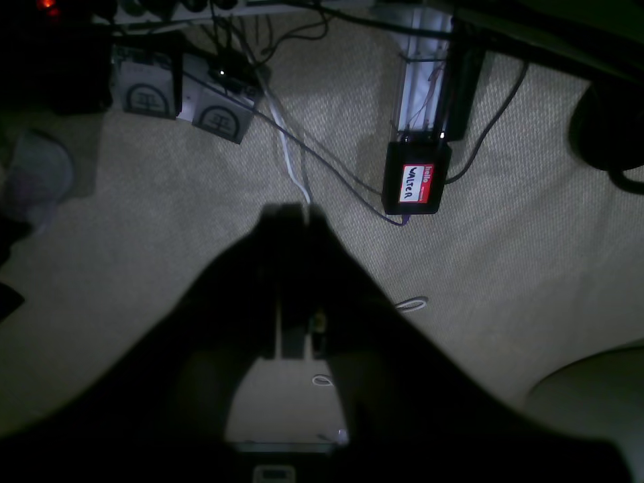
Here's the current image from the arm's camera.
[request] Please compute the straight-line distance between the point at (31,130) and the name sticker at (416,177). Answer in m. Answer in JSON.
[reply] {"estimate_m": 0.708}
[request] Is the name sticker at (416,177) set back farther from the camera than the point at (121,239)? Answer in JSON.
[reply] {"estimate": false}
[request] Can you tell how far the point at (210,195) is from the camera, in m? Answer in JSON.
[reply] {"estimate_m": 0.742}
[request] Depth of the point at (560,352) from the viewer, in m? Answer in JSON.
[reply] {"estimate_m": 1.082}
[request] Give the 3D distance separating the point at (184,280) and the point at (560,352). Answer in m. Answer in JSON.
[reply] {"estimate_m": 1.055}
